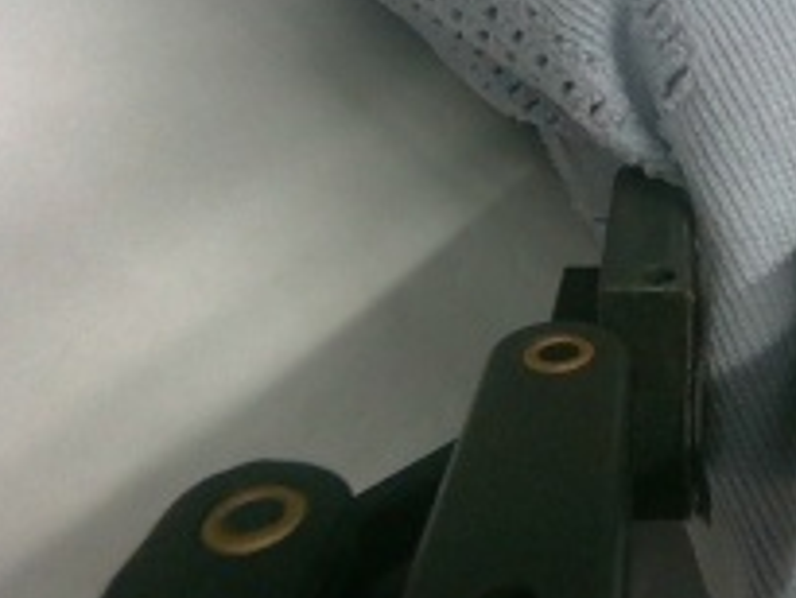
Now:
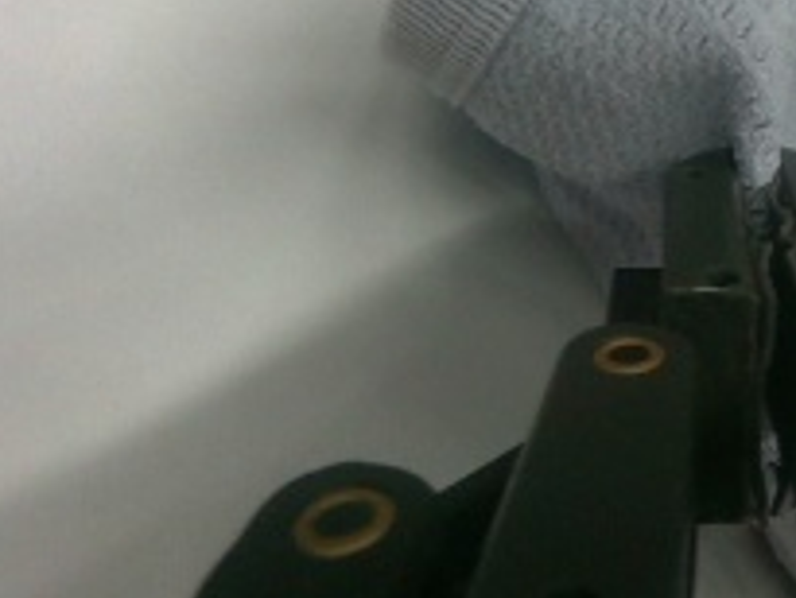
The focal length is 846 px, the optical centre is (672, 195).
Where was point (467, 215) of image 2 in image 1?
moved
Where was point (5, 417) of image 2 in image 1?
out of view
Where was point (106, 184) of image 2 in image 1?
out of view
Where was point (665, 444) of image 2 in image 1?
on the gripper
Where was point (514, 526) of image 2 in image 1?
on the gripper
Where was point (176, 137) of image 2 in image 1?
out of view
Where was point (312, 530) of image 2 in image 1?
on the gripper
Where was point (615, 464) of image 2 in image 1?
on the gripper
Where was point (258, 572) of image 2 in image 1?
on the gripper
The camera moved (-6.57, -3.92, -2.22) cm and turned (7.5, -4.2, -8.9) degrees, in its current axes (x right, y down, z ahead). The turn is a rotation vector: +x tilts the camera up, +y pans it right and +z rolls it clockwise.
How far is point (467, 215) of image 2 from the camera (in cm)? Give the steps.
Match in image 1: it moved, so can't triangulate
Estimated depth: about 13.8 cm
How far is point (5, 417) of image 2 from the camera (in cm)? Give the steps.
Match in image 1: out of view, so can't triangulate
Estimated depth: about 10.4 cm
